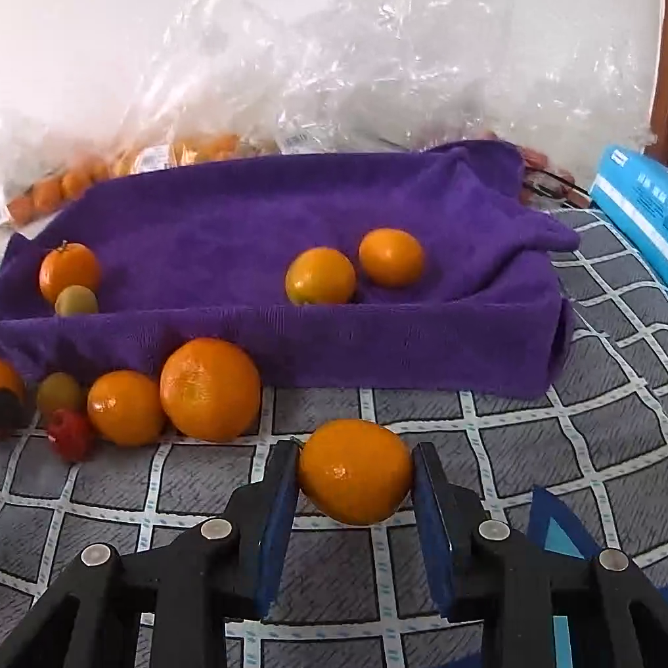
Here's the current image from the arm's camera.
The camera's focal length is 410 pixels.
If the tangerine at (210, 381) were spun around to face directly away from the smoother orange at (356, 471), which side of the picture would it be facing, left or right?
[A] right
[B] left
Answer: [B]
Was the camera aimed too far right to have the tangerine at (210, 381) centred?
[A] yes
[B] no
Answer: [A]
